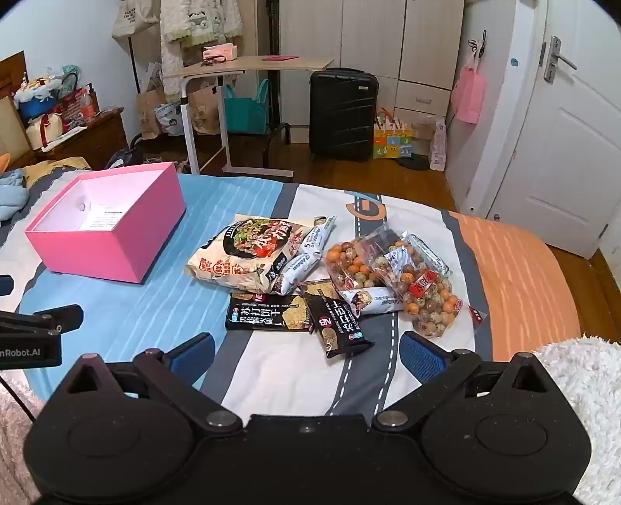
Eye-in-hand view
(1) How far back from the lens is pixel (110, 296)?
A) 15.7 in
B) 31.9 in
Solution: A)
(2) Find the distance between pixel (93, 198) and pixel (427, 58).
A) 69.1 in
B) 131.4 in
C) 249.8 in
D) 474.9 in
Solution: A)
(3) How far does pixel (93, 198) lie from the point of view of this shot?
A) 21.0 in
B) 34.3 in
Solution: A)
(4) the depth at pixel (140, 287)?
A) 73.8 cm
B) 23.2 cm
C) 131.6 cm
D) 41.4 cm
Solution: D)
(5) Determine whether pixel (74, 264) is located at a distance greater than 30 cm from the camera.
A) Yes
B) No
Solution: A)
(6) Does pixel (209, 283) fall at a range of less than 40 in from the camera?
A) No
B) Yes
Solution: B)
